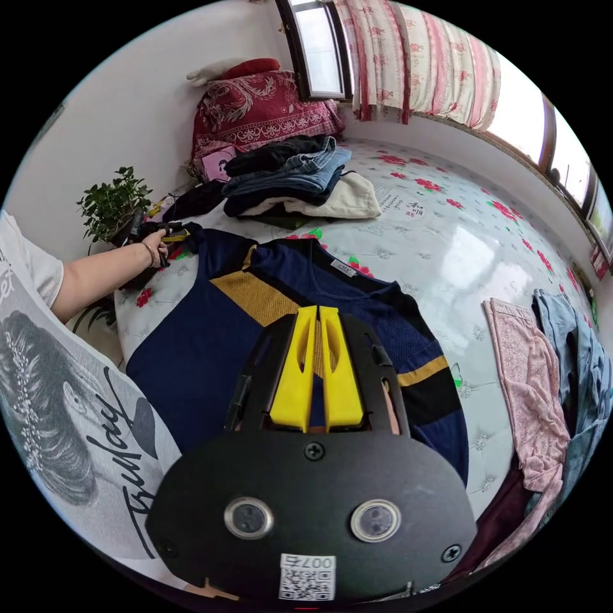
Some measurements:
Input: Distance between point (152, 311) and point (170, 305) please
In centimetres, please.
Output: 8.9 centimetres.
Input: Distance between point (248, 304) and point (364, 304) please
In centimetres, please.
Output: 25.9 centimetres.
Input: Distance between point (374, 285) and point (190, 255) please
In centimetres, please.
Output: 61.7 centimetres.
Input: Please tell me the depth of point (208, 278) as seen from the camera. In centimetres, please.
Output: 46.6 centimetres.
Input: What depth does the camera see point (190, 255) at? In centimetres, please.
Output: 55.0 centimetres.
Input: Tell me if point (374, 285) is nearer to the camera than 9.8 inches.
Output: No.
